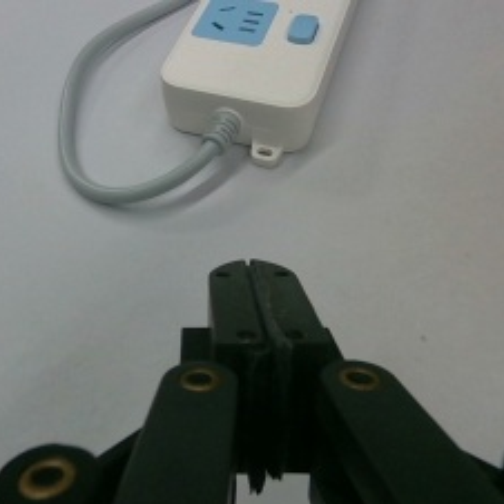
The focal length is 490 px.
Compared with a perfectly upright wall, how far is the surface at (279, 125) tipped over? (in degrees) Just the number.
4
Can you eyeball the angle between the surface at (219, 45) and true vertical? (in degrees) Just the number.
88
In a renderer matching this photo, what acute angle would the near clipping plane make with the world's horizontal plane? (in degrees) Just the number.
32
